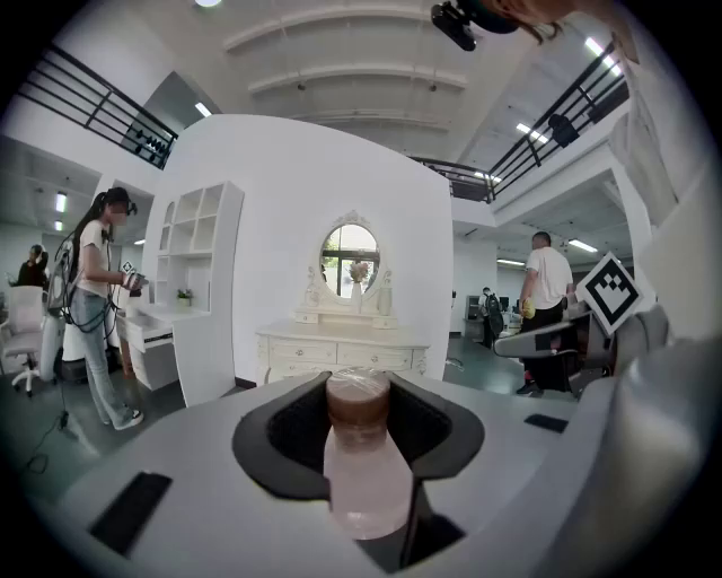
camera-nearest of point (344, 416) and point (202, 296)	point (344, 416)
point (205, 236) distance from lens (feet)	3.7
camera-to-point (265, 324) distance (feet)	4.3
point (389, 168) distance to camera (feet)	4.2
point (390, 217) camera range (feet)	4.2
